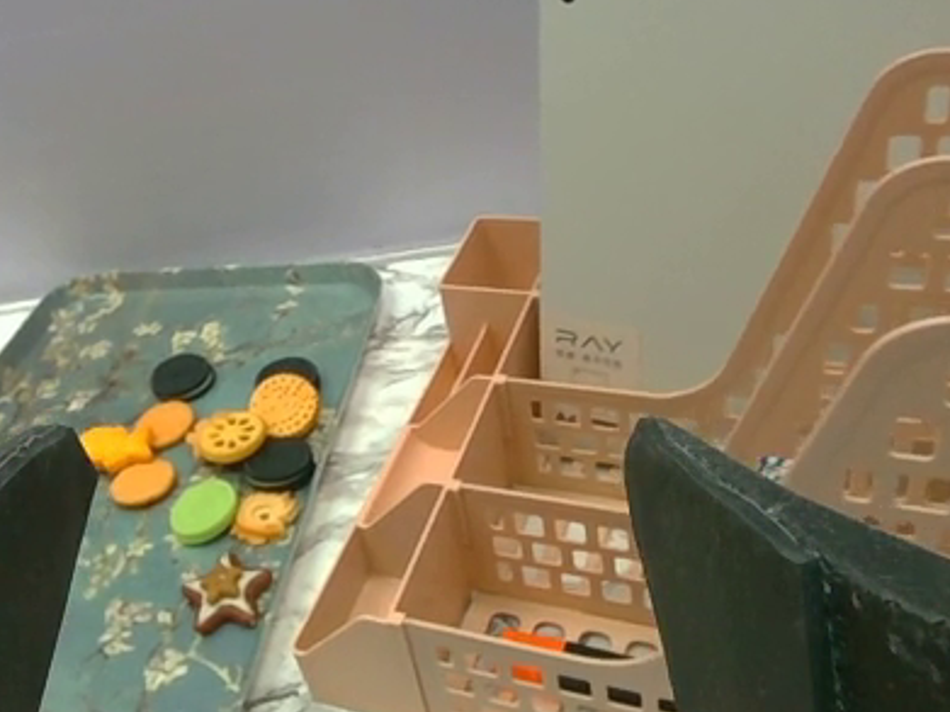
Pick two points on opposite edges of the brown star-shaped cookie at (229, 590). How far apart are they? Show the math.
True span ≈ 4.7 cm
Edges: (187, 598), (268, 584)
Span in pixels = √((268 − 187)² + (598 − 584)²) = 82 px
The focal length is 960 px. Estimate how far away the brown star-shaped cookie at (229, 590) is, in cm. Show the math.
Depth = focal length × true span / span in pixels = 960 × 4.7 / 82 = 55.0 cm
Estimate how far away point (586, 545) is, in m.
0.459
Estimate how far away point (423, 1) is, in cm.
68.9
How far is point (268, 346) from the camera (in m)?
0.731
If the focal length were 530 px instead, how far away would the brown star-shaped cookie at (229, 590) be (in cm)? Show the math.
Depth = focal length × true span / span in pixels = 530 × 4.7 / 82 = 30.4 cm
